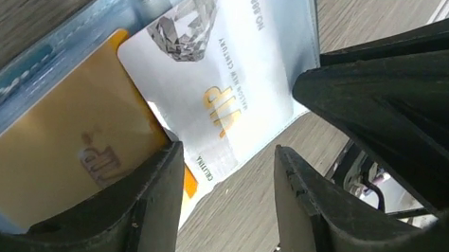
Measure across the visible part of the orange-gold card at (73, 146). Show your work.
Real size ≈ 4.7 cm
Opposite edges: (0, 211), (137, 90)
Apparent size = √((137 - 0)² + (211 - 90)²) = 183 px
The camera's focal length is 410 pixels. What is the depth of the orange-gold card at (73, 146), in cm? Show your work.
Distance from the camera = focal length × real size / apparent size = 410 × 4.7 / 183 = 10.5 cm
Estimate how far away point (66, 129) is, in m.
0.108
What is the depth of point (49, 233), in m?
0.070
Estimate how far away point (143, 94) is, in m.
0.125
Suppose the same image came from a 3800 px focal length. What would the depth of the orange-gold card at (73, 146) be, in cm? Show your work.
Distance from the camera = focal length × real size / apparent size = 3800 × 4.7 / 183 = 97.6 cm
